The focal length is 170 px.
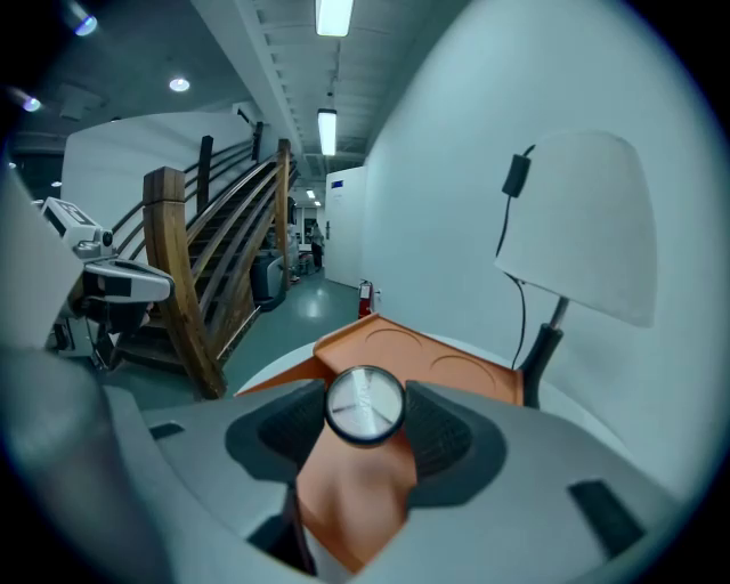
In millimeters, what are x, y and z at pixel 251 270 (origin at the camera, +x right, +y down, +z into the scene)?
(-1295, -269, 1724)

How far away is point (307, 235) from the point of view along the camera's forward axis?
4004 mm

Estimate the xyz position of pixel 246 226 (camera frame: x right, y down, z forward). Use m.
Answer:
(-1.116, -0.640, 1.360)

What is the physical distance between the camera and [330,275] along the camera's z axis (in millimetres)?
3233

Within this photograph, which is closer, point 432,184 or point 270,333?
point 432,184

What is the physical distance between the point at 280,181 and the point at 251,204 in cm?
71.5

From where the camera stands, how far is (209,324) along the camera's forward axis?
3.281 ft

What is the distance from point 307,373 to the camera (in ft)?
0.71

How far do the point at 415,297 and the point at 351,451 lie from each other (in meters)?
0.82

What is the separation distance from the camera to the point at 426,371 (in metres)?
0.19

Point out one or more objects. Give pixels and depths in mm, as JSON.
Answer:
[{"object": "compact", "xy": [365, 404], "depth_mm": 87}, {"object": "raised lid", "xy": [429, 356], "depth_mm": 217}]

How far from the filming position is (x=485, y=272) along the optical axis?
0.46 meters

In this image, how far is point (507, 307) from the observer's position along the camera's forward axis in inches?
14.91

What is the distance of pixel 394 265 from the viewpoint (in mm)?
1251

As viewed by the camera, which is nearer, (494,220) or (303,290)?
(494,220)

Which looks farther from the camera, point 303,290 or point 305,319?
point 303,290

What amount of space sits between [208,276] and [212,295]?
0.21 meters

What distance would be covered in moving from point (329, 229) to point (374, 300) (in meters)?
1.88
